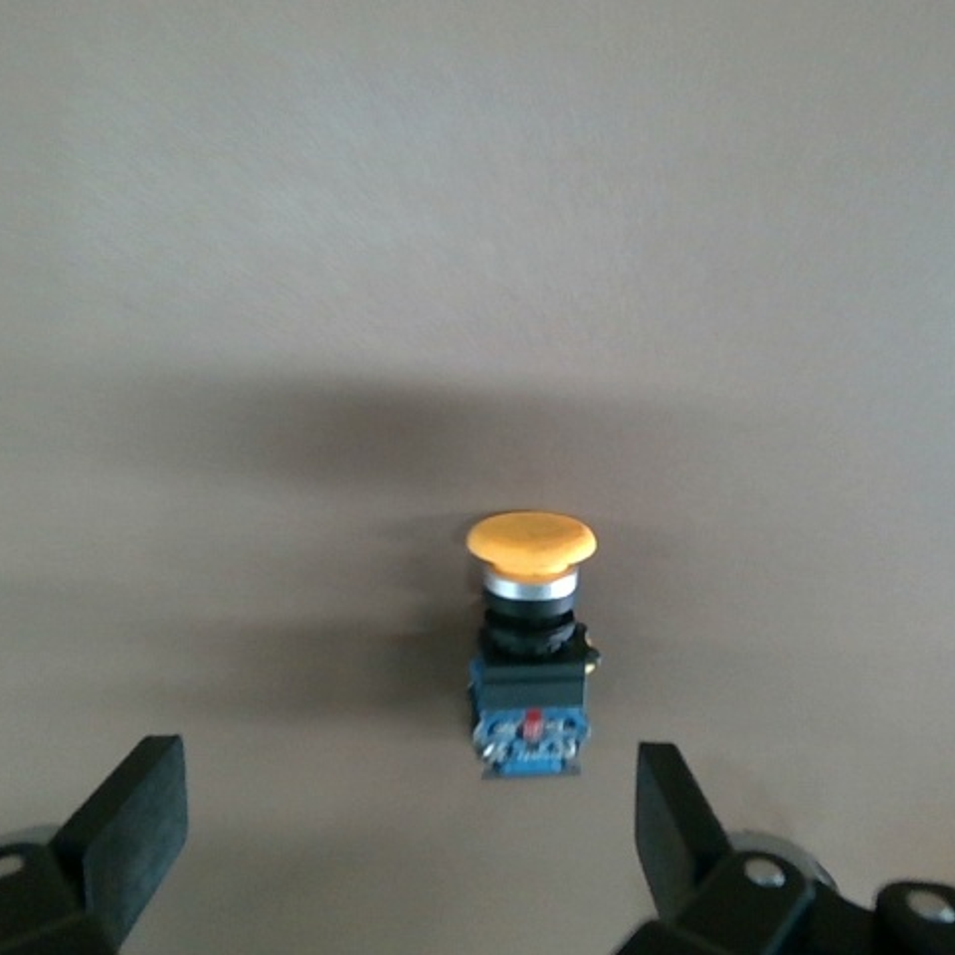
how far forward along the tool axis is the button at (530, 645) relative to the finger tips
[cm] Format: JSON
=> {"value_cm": 6.9}
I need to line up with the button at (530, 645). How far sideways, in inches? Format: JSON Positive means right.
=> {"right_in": 1.2}
